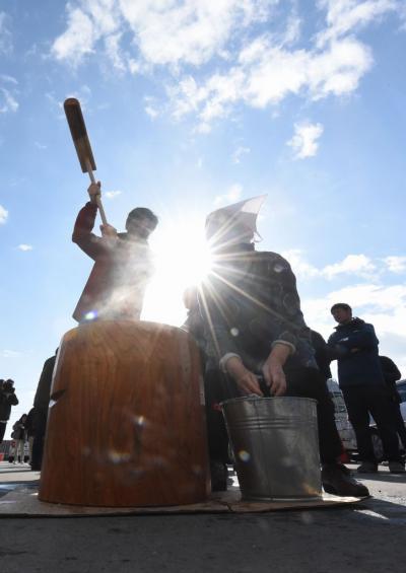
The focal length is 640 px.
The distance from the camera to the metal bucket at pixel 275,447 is 2.0 m.
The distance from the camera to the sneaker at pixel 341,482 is 2.3 m.
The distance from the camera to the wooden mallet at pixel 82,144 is 3.3 m.
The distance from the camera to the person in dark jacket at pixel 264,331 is 2.5 m.
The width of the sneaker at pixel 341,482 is 0.1 m.
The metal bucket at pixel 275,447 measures 0.3 m across.
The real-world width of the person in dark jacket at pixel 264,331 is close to 0.4 m.
